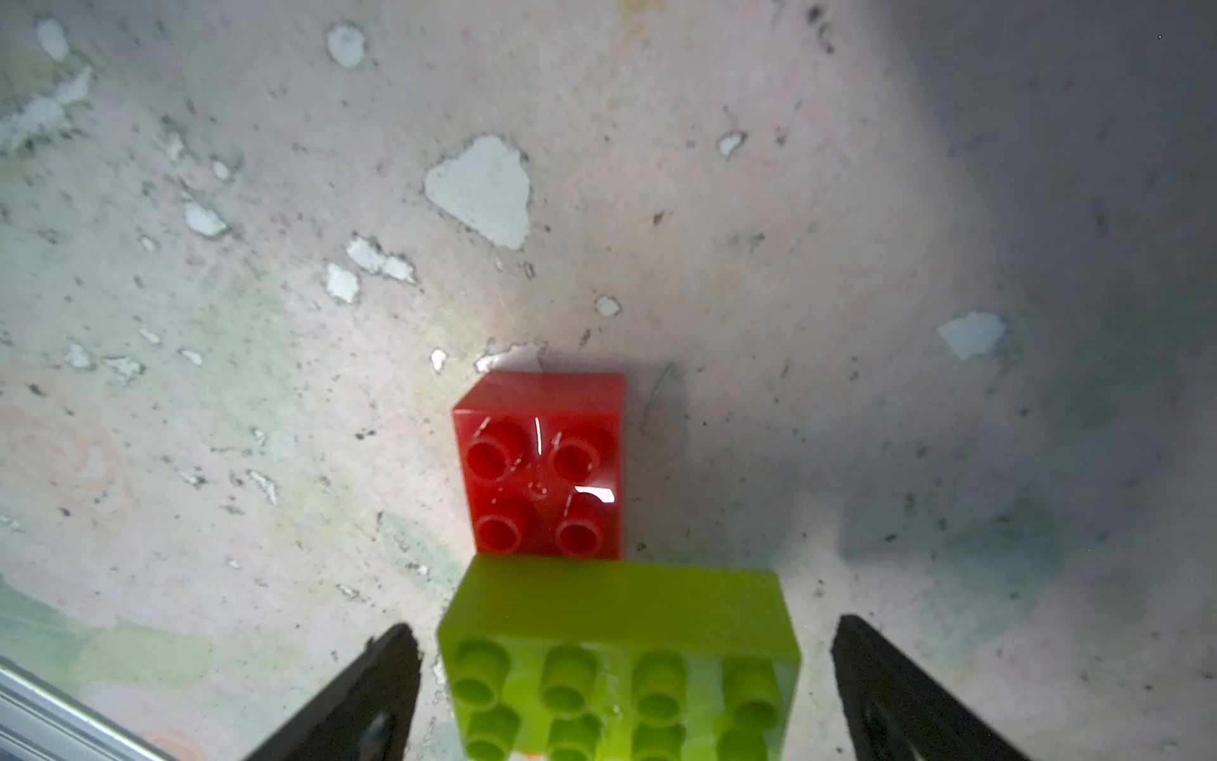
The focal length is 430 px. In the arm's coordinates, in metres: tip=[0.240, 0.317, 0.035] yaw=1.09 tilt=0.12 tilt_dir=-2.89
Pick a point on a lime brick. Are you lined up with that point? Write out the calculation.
Lime brick: pixel (618, 658)
Spot straight below the gripper: (616, 636)
Gap right in the image ≈ 0.002 m
Gap up in the image ≈ 0.011 m, after correcting for the viewing angle (in raw pixels, the point is below the landing spot)
Image right, in the arm's axes = (cos(yaw), sin(yaw)) = (cos(1.09), sin(1.09)) = (0.462, 0.887)
Image up, in the arm's axes = (-sin(yaw), cos(yaw)) = (-0.887, 0.462)
Move = gap right × image right + gap up × image up = 0.002 × (0.462, 0.887) + 0.011 × (-0.887, 0.462) = (-0.009, 0.007) m
Target = tip + move = (0.240, 0.317) + (-0.009, 0.007) = (0.231, 0.324) m
Distance to move = √((-0.009)² + 0.007²) = 0.011 m
Lined up (within 0.02 m)? 0.011 < 0.02, so yes
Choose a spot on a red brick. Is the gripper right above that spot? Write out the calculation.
Red brick: pixel (544, 468)
Spot straight below the gripper: (616, 636)
Gap right in the image ≈ -0.014 m
Gap up in the image ≈ 0.038 m
Image right, in the arm's axes = (cos(yaw), sin(yaw)) = (cos(1.09), sin(1.09)) = (0.462, 0.887)
Image up, in the arm's axes = (-sin(yaw), cos(yaw)) = (-0.887, 0.462)
Move = gap right × image right + gap up × image up = -0.014 × (0.462, 0.887) + 0.038 × (-0.887, 0.462) = (-0.040, 0.005) m
Target = tip + move = (0.240, 0.317) + (-0.040, 0.005) = (0.200, 0.322) m
Distance to move = √((-0.040)² + 0.005²) = 0.040 m
Lined up (within 0.02 m)? 0.040 ≥ 0.02, so no
